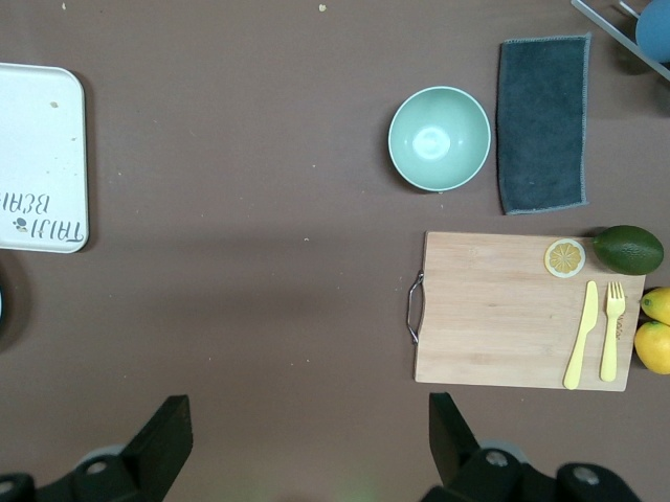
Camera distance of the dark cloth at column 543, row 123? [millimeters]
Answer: about 568mm
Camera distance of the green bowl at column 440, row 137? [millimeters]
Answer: about 568mm
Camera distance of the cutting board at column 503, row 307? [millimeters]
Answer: about 609mm
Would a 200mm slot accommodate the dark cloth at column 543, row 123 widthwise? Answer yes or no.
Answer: yes
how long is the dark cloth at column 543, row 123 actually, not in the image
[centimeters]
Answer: about 24.0cm
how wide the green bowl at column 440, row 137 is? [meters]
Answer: about 0.133m
